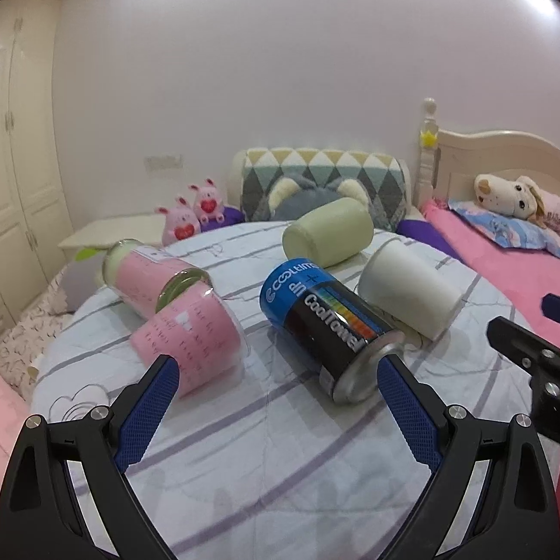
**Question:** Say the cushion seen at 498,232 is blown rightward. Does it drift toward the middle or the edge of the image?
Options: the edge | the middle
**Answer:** the edge

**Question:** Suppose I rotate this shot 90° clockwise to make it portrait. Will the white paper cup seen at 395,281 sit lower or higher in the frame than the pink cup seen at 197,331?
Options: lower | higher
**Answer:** lower

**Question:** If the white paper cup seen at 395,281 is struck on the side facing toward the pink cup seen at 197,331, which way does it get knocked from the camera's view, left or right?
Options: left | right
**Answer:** right

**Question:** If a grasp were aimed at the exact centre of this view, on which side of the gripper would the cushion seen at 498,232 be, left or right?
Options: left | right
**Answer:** right

